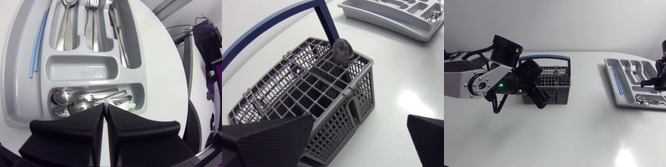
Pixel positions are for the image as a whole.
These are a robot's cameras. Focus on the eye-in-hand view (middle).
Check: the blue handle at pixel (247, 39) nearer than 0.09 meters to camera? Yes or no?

no

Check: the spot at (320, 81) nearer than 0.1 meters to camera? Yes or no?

no

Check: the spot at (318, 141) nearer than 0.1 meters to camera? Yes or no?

no

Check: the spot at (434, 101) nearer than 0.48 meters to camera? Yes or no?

yes

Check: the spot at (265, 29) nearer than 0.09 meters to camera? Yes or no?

no

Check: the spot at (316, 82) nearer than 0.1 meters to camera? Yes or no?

no

